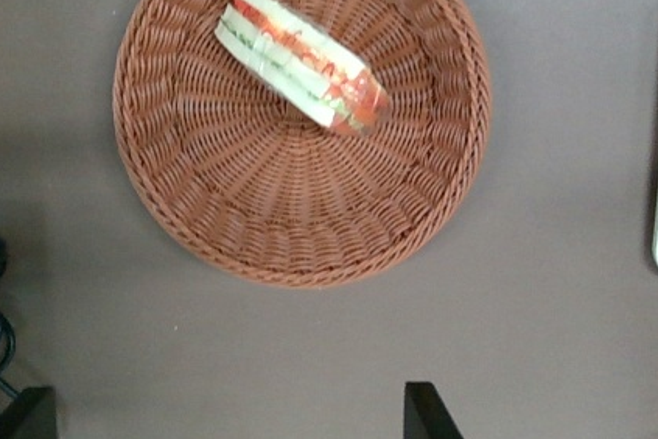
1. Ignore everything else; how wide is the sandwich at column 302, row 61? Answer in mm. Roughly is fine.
52 mm
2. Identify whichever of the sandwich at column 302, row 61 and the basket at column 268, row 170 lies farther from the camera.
The basket
